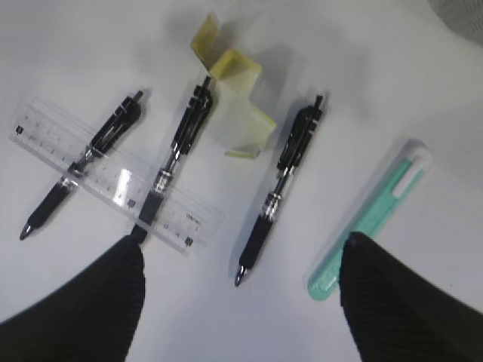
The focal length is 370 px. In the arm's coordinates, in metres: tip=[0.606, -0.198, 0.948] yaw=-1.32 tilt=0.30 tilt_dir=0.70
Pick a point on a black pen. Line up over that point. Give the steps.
Black pen: pixel (309, 116)
Going straight down, the gripper lands at: (263, 169)
Error right in the image ≈ 0.032 m
Error up in the image ≈ 0.038 m
Image right, in the arm's axes = (cos(yaw), sin(yaw)) = (cos(-1.32), sin(-1.32)) = (0.248, -0.969)
Image up, in the arm's axes = (-sin(yaw), cos(yaw)) = (0.969, 0.248)
Move = error right · image right + error up · image up = 0.032 · (0.248, -0.969) + 0.038 · (0.969, 0.248) = (0.045, -0.022) m
New position = tip + move = (0.606, -0.198) + (0.045, -0.022) = (0.651, -0.220) m
Distance to move = √(0.045² + (-0.022)²) = 0.050 m
Lined up already (within 0.02 m)? 0.050 ≥ 0.02, so no
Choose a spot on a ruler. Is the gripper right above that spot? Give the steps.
Ruler: pixel (46, 131)
Going straight down, the gripper lands at: (263, 169)
Error right in the image ≈ -0.165 m
Error up in the image ≈ 0.027 m
Image right, in the arm's axes = (cos(yaw), sin(yaw)) = (cos(-1.32), sin(-1.32)) = (0.248, -0.969)
Image up, in the arm's axes = (-sin(yaw), cos(yaw)) = (0.969, 0.248)
Move = error right · image right + error up · image up = -0.165 · (0.248, -0.969) + 0.027 · (0.969, 0.248) = (-0.015, 0.167) m
New position = tip + move = (0.606, -0.198) + (-0.015, 0.167) = (0.591, -0.031) m
Distance to move = √((-0.015)² + 0.167²) = 0.168 m
Lined up (within 0.02 m)? 0.168 ≥ 0.02, so no
